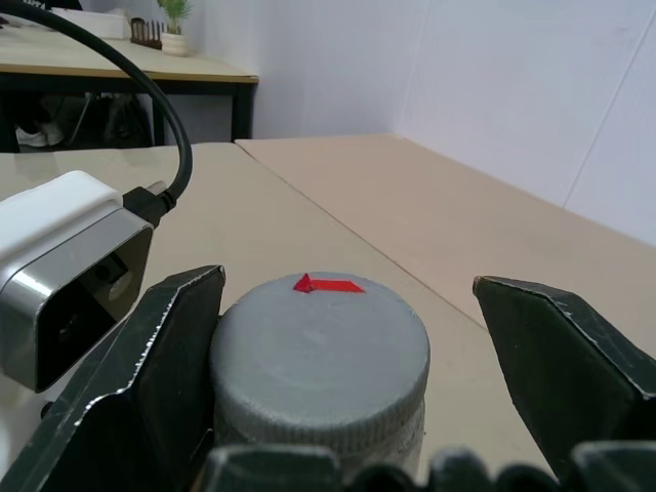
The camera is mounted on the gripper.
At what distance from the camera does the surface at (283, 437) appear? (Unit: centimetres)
Approximately 7 centimeters.

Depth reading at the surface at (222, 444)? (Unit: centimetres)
Approximately 8 centimeters.

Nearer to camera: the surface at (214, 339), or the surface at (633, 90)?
The surface at (214, 339).

